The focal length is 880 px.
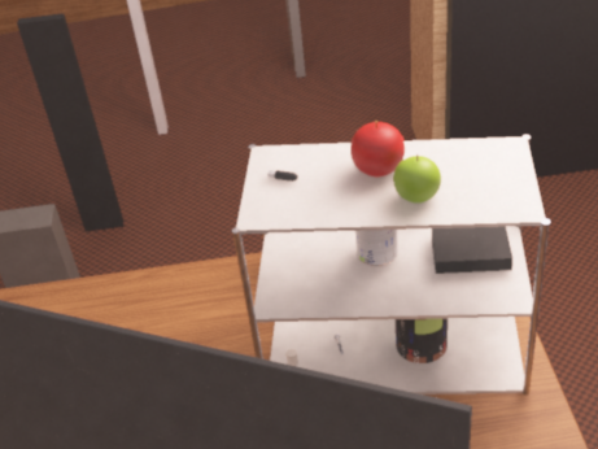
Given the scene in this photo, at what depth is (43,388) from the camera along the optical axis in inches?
37.73

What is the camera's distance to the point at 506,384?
136.2 centimetres

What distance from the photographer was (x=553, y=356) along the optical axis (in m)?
2.62

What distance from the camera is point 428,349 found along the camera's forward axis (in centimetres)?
138.7

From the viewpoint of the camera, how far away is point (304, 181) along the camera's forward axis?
1261 mm

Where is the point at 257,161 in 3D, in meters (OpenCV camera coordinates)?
(-0.061, -0.093, 1.310)

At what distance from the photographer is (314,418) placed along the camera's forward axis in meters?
0.81

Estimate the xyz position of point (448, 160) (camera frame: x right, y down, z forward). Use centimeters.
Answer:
(21.7, -9.3, 126.8)

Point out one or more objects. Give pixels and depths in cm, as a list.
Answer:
- box (471, 249): 132.9 cm

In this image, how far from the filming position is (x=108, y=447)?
3.243ft

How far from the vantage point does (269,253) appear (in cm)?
140.5

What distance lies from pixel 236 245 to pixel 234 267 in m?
0.46

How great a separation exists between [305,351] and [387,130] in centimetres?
43.6
